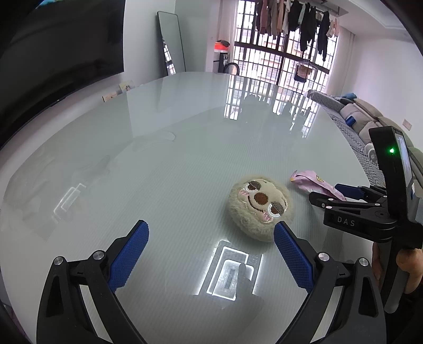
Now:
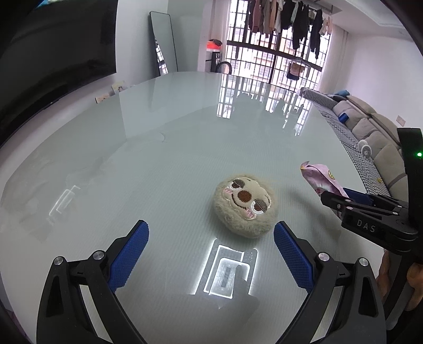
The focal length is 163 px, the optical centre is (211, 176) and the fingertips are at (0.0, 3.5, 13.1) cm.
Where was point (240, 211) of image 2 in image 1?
[257, 214]
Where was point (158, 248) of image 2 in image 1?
[159, 249]
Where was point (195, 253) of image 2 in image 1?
[198, 254]
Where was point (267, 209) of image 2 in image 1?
[284, 212]
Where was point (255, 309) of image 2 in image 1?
[260, 310]
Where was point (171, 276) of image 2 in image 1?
[172, 277]
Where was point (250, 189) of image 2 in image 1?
[267, 191]
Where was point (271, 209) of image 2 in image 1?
[287, 212]
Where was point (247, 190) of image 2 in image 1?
[263, 193]
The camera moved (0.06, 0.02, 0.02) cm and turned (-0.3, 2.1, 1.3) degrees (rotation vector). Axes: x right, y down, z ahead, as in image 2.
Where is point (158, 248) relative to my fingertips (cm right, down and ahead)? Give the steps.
Same point in image 1: (159, 249)
Lens distortion: too large to triangulate
Depth by eye ≈ 15.0 cm
Right of the camera ≈ -5.5 cm
Down from the camera ≈ 7.4 cm
Offset = (right, down, depth) - fingertips = (-5.5, 7.4, 15.0) - (0.0, 3.5, 13.1) = (-5.5, 3.9, 1.9) cm
Between the fingers? no
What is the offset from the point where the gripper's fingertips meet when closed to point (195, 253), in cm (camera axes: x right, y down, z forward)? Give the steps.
Same point in image 1: (198, 254)
Lens distortion: small
Without the rotation = (198, 254) rotated by (0.3, -2.1, -1.3) degrees = (194, 254)
Disparity in x = 194 - 195 = -1 px, too small to triangulate
Depth by eye ≈ 15.1 cm
Right of the camera ≈ -1.7 cm
Down from the camera ≈ 7.8 cm
Offset = (right, down, depth) - fingertips = (-1.7, 7.8, 15.1) - (0.0, 3.5, 13.1) = (-1.7, 4.3, 2.0) cm
Between the fingers? no
